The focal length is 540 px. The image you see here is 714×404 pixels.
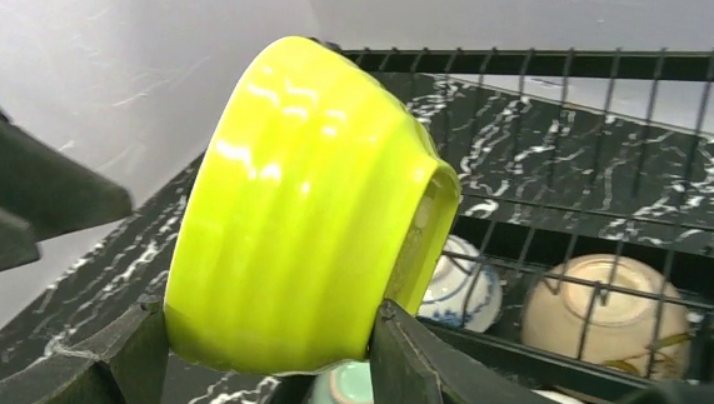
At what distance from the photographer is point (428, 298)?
0.46 meters

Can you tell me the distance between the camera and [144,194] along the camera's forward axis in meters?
0.78

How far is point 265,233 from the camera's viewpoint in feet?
0.40

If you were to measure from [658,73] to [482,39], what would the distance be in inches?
17.76

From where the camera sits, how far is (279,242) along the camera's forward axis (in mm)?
122

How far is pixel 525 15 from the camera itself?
2.230ft

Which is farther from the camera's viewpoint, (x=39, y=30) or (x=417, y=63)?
(x=39, y=30)

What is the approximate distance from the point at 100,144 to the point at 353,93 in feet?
2.19

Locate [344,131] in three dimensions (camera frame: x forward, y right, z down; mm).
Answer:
(128, -3, -16)

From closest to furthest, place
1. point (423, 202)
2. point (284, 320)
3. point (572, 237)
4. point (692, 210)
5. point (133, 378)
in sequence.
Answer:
point (133, 378), point (284, 320), point (423, 202), point (572, 237), point (692, 210)

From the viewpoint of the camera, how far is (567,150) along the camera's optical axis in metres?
0.63

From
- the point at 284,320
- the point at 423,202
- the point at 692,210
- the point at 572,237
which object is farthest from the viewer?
the point at 692,210

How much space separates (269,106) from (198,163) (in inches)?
28.27

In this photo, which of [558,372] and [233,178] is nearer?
[233,178]

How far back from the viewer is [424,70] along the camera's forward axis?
39.8 centimetres

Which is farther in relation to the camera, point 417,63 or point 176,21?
point 176,21

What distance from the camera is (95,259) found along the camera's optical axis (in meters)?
0.71

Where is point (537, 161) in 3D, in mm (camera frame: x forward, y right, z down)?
(633, 198, -43)

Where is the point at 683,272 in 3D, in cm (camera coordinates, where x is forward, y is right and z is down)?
(44.2, 25.0, 5.5)

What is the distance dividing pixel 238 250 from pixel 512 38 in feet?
2.18

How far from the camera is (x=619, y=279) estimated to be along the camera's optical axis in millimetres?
407

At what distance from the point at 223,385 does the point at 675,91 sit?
56.9 cm

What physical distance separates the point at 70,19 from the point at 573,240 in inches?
23.83
